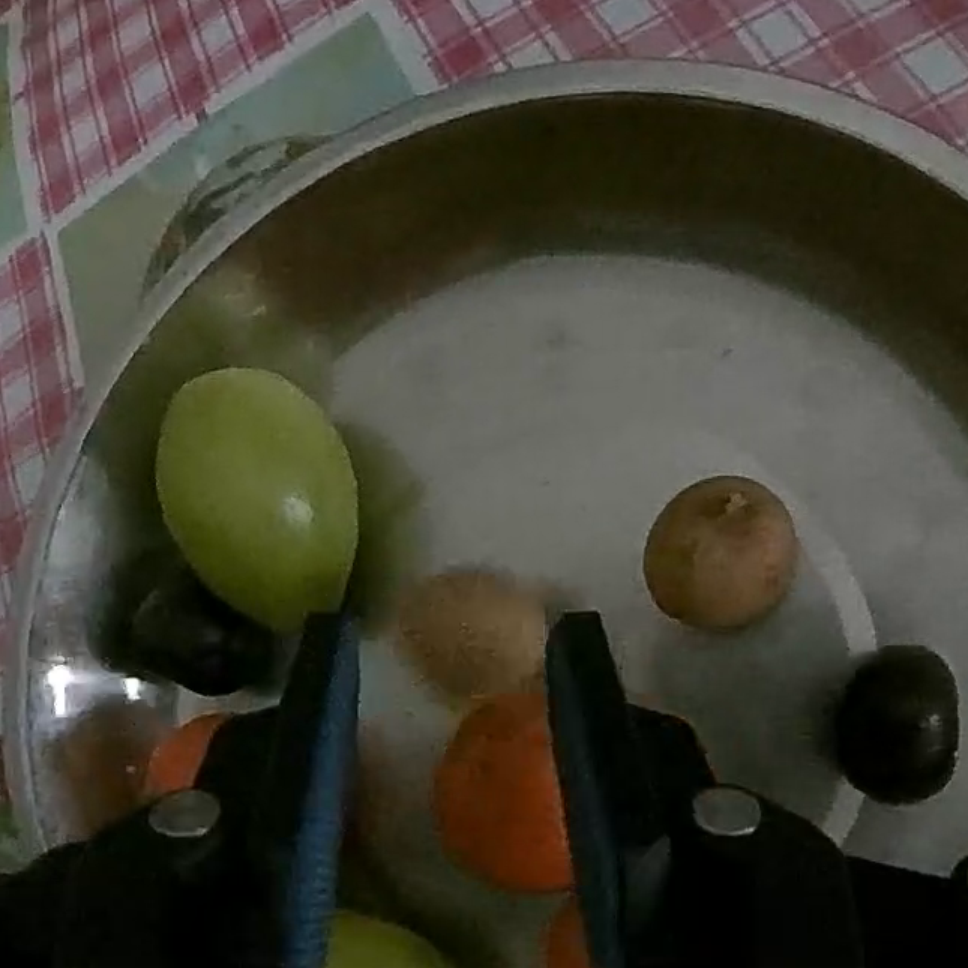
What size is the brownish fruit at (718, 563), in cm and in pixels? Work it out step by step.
True size ≈ 2.5 cm
Endpoints: (703, 627), (740, 477)
Apparent size = √((740 − 703)² + (627 − 477)²) = 154 px
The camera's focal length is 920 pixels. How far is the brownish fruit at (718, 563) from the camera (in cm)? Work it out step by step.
Depth = focal length × true size ÷ apparent size = 920 × 2.5 ÷ 154 = 14.9 cm
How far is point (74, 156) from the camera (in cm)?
26.1
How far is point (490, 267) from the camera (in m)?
0.190
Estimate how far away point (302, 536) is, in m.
0.168
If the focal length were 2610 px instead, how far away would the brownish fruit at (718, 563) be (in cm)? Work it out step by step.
Depth = focal length × true size ÷ apparent size = 2610 × 2.5 ÷ 154 = 42.4 cm
